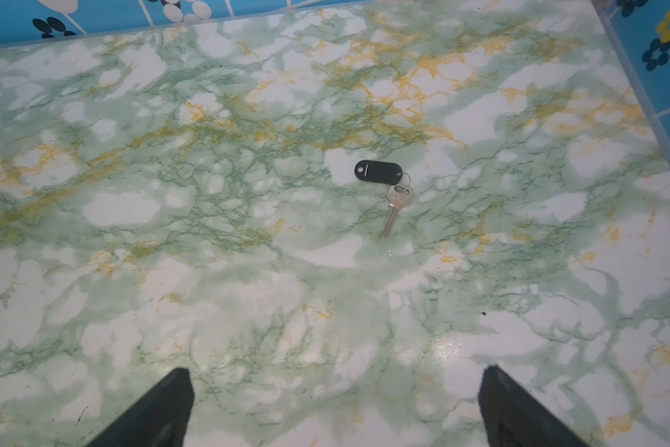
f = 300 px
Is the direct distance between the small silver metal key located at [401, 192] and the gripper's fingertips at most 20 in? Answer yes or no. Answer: yes
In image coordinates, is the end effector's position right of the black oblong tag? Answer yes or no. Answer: no
